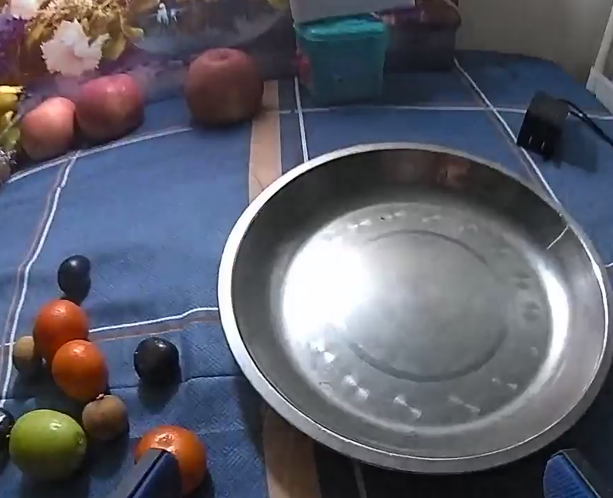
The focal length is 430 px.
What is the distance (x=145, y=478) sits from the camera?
0.282ft

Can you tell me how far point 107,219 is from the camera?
1.052 ft

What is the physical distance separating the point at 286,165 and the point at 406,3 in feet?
0.655

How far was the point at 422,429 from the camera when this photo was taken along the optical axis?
7.65 inches

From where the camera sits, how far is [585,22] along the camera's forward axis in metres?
0.471

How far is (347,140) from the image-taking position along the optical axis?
360mm

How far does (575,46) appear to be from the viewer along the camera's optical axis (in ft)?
1.639

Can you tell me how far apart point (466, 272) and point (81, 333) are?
0.244 m

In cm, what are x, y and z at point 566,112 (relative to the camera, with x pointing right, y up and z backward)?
(23.4, 14.0, -33.6)

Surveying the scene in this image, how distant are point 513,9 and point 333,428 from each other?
0.572 metres

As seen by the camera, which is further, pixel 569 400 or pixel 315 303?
pixel 315 303

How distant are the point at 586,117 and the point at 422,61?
19.4cm

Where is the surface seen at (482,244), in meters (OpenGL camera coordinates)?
(0.119, 0.006, -0.276)

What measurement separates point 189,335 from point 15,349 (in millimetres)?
121

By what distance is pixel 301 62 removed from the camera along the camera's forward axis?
15.86 inches

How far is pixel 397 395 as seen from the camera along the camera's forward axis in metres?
0.210

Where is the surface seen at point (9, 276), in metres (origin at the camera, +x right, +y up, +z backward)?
(-0.248, -0.009, -0.296)

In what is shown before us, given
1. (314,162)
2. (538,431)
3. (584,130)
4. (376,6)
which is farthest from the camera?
(584,130)

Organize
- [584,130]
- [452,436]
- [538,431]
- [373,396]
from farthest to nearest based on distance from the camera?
[584,130] → [373,396] → [452,436] → [538,431]

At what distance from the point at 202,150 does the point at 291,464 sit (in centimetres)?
27.2

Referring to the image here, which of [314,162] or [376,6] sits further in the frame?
[376,6]

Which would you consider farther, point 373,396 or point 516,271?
point 516,271

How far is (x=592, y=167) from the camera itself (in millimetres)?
337
